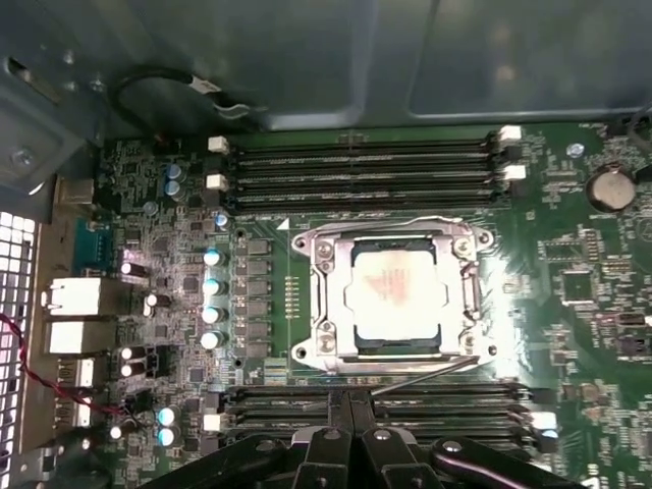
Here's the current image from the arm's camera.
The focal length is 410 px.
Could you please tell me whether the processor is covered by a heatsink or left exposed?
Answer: Left exposed
Is it more than 0.08 metres from the camera to the point at [424, 376]? (Y/N)
Answer: Y
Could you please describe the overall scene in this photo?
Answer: The photo looks down into an open computer case at a green circuit board. A processor sits in a metal-framed socket near the middle, with rows of dark memory slots above and below it. A dark gripper reaches in from the bottom edge, and metal ports line the left side.
Next: depth of the round coin battery at [609, 187] minus depth of the point at [130, 91].
Answer: Estimated 0.028 metres.
Can you tell how far the cpu at [395, 294] is from the camera?
Answer: About 0.199 metres.
